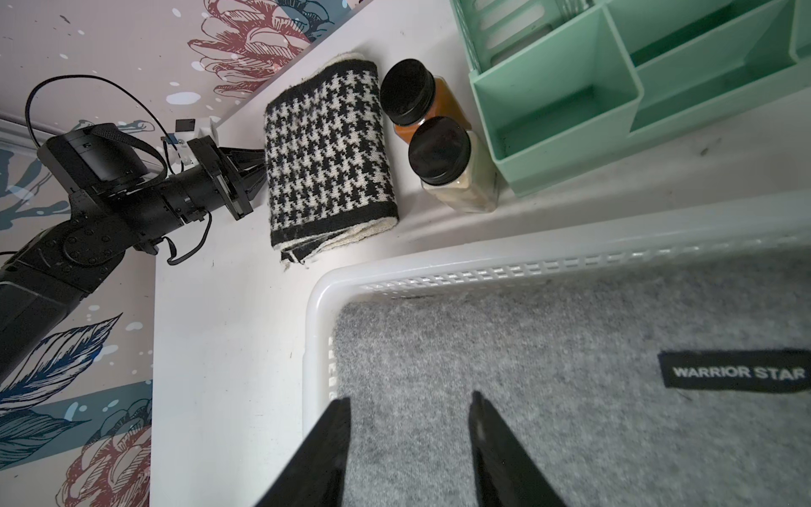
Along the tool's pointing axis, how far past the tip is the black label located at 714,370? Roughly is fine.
0.03 m
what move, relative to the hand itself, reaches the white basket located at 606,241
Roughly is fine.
right by 0.10 m, up by 0.03 m, forward by 0.07 m
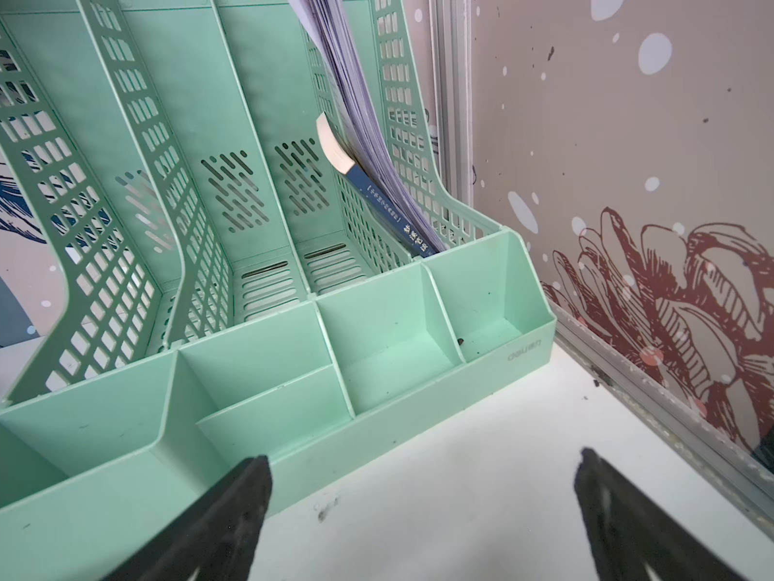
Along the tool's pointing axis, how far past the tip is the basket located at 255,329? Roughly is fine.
0.11 m
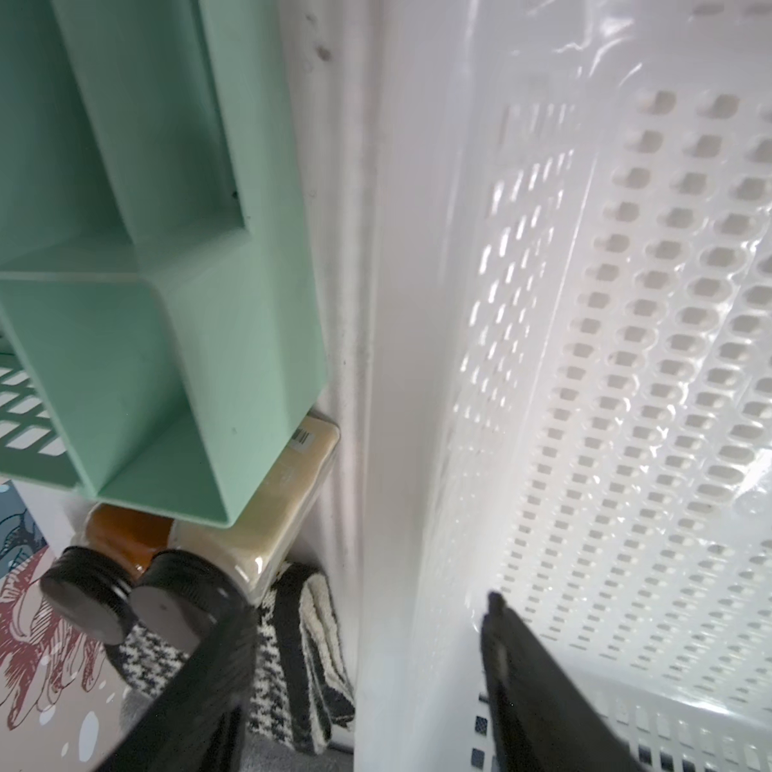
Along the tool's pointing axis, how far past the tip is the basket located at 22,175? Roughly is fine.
0.07 m
